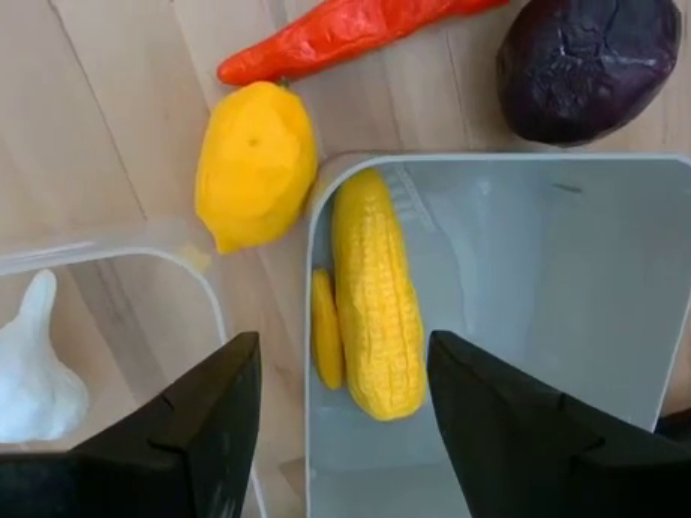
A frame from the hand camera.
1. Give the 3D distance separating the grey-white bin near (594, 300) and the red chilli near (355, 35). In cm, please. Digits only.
15
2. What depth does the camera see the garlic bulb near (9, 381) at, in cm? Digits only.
19
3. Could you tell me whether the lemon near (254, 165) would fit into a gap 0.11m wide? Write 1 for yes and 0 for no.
1
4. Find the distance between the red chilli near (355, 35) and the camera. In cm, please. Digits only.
18
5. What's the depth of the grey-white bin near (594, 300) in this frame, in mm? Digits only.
208
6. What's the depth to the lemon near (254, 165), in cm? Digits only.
18
